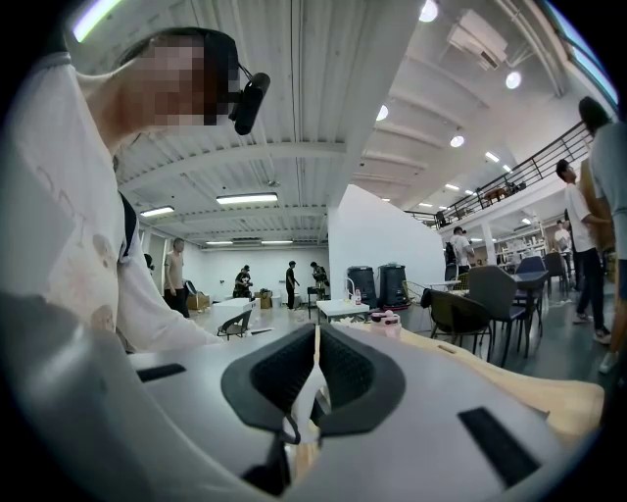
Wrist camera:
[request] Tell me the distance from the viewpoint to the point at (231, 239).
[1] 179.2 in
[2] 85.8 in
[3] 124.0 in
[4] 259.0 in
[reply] [1]
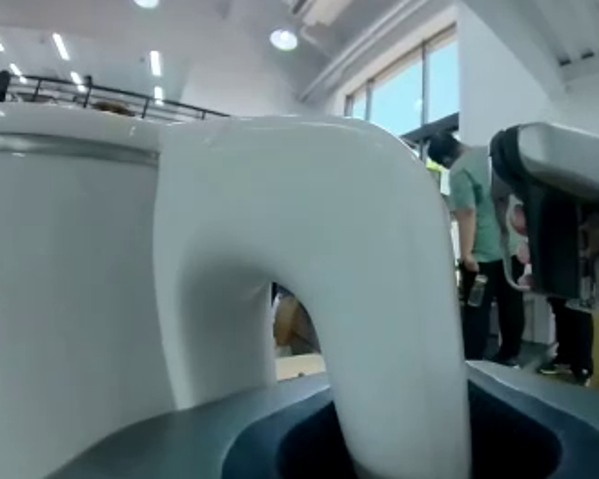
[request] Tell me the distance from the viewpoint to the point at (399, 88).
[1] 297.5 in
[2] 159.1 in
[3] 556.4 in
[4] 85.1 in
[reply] [2]
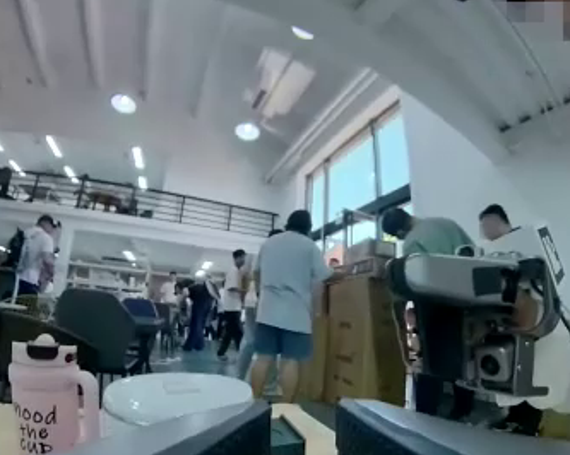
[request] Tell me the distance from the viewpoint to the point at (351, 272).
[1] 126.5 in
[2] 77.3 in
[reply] [2]
